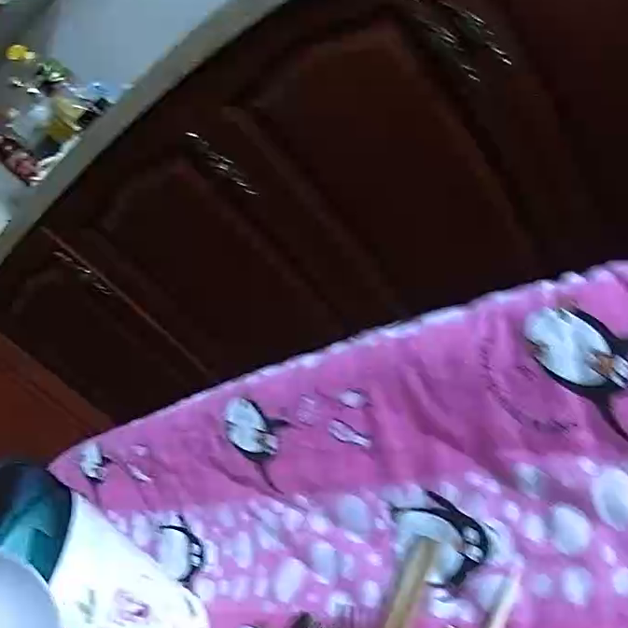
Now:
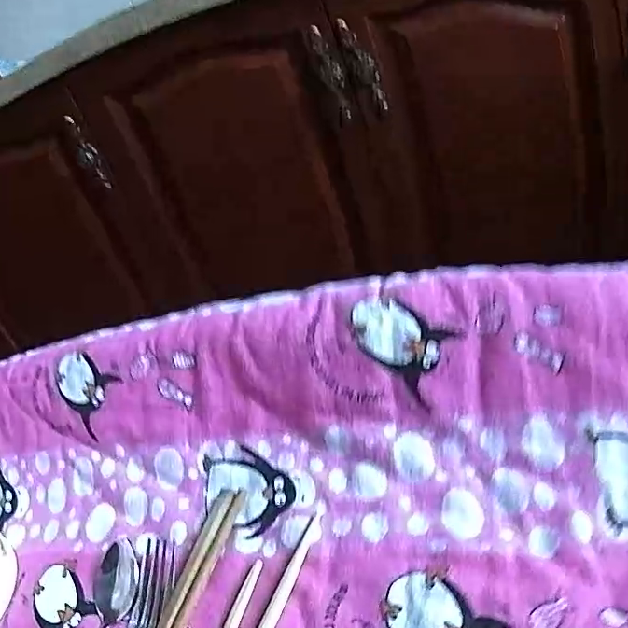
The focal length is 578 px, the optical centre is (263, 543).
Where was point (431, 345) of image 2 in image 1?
[621, 361]
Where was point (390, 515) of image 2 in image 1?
[594, 570]
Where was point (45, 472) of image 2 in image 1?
[229, 525]
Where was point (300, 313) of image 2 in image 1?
[471, 333]
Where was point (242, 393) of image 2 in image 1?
[421, 431]
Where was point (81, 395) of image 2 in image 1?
[253, 443]
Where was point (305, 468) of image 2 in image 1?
[499, 515]
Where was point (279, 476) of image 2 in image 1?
[471, 525]
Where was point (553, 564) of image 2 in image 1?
out of view
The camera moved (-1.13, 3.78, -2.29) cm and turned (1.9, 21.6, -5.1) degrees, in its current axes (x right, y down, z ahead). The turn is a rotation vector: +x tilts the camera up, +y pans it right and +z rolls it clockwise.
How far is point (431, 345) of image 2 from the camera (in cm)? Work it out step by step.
Same point in image 1: (621, 361)
Lens distortion: too large to triangulate
Depth ≈ 25.4 cm
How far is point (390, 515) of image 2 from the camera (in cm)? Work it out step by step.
Same point in image 1: (594, 570)
Lens distortion: too large to triangulate
Depth ≈ 25.2 cm
